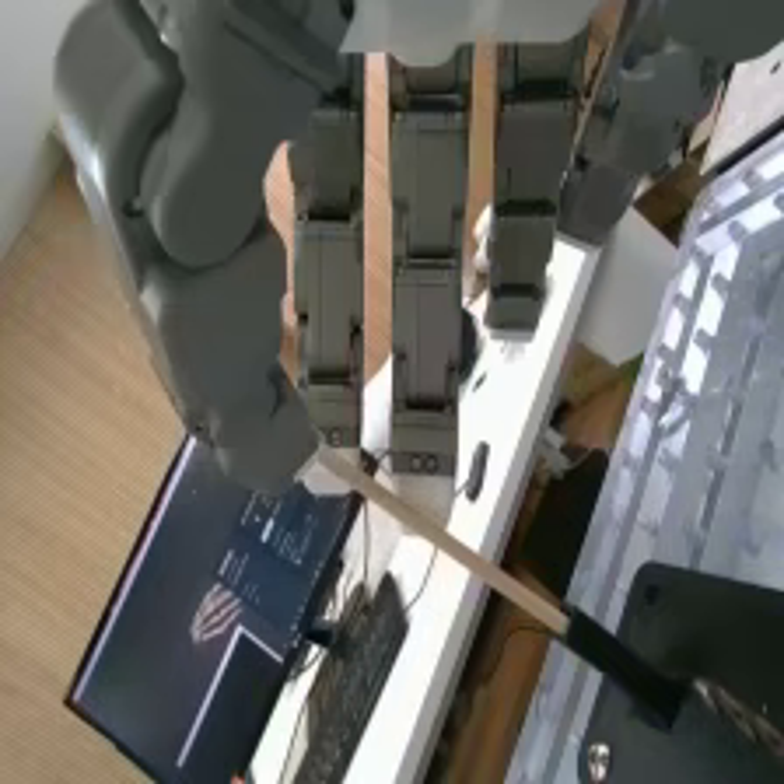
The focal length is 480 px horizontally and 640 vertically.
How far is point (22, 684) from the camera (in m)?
2.245
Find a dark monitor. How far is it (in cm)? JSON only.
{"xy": [222, 589], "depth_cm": 84.7}
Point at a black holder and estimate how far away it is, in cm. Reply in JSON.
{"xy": [687, 628], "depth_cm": 16.2}
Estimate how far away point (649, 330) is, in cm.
65.2
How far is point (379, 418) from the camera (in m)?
0.950
